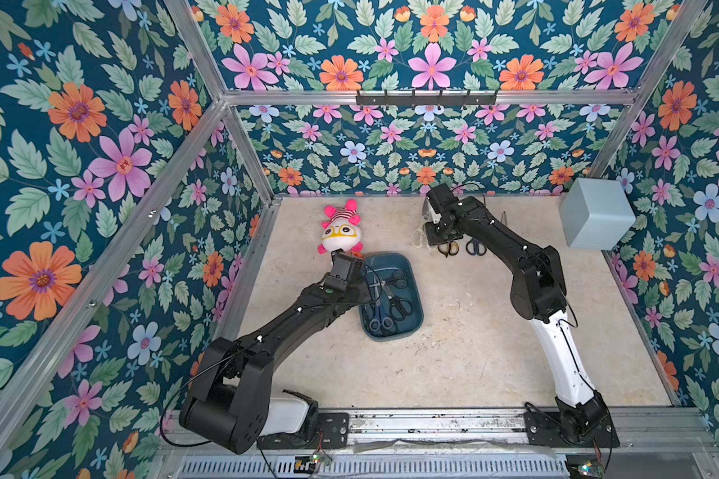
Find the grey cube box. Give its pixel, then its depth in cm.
(595, 213), 96.7 cm
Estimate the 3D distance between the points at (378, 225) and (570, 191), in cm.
66.3
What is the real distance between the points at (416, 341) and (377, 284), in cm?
19.7
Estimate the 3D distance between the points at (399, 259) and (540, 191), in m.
0.65
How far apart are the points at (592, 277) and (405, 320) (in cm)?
59.2
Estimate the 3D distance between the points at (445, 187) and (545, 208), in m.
0.54
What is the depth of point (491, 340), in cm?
89.5
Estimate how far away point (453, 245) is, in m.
1.08
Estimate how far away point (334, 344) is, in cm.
88.8
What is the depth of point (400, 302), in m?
0.95
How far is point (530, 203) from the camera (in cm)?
123.8
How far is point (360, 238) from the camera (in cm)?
105.6
